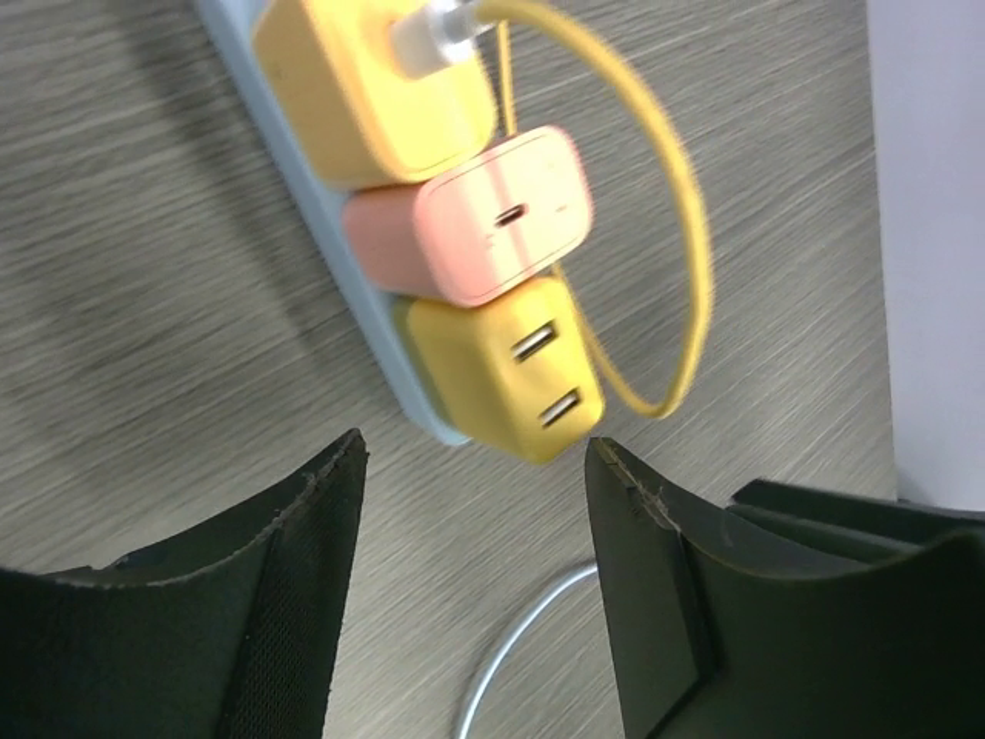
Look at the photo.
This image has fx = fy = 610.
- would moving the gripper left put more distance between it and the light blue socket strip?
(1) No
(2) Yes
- (1) No
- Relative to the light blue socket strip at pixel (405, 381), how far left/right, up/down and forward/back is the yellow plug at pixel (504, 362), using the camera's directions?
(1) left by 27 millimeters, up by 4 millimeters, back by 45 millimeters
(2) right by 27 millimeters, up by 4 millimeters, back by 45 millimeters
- (2) right by 27 millimeters, up by 4 millimeters, back by 45 millimeters
